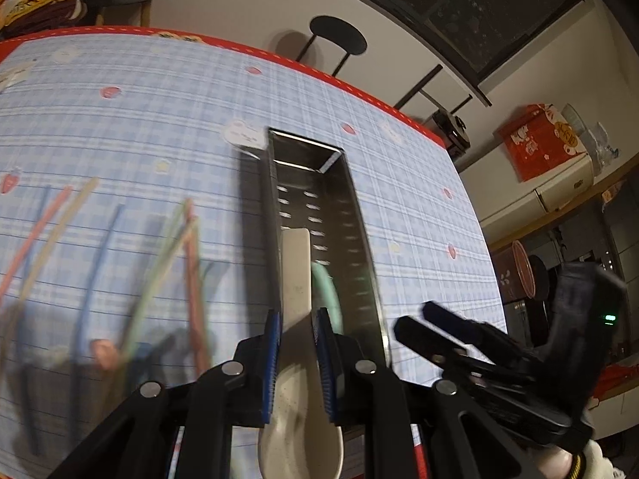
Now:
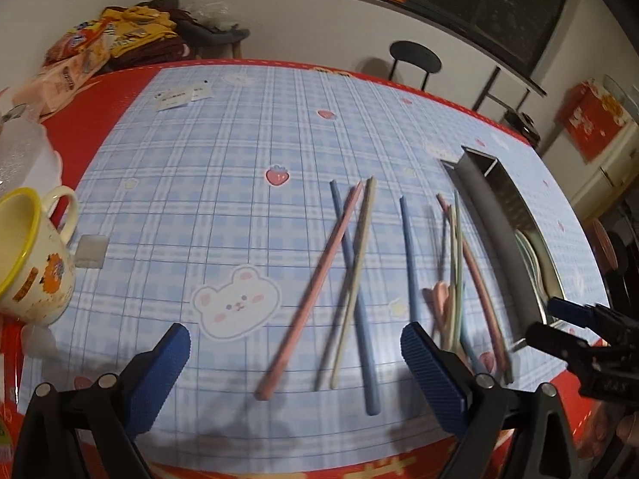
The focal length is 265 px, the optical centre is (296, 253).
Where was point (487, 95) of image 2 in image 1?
[420, 91]
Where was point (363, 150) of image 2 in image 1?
[115, 138]
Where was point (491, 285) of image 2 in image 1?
[232, 348]
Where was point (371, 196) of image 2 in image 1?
[77, 205]
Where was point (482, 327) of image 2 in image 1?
hidden
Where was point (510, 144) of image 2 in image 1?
[408, 139]
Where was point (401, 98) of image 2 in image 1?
[249, 67]
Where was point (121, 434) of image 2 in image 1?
on the gripper
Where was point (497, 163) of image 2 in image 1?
[340, 156]
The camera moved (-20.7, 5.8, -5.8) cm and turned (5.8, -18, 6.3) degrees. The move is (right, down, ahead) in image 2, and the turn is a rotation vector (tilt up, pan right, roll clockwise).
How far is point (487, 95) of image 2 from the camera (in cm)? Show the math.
Same point in image 1: (420, 91)
Lens distortion: too large to triangulate
Depth by eye ≈ 107.4 cm
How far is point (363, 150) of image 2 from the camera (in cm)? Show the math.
Same point in image 1: (115, 138)
Lens distortion: too large to triangulate
Depth by eye ≈ 32.0 cm
